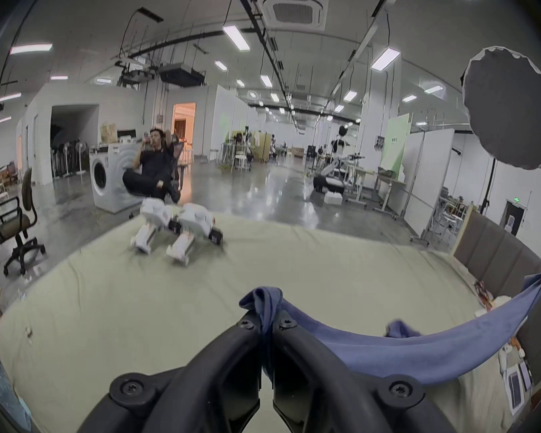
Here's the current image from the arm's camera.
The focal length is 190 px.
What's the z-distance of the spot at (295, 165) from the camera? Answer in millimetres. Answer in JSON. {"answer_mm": 6496}
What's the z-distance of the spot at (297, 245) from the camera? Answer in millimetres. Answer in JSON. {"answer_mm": 788}
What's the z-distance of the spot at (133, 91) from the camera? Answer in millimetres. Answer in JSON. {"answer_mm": 4606}
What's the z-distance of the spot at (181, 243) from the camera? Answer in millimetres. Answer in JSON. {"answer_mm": 578}
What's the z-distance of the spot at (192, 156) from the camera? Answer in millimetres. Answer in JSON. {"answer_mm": 6160}
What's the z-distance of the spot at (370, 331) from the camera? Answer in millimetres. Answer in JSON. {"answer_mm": 393}
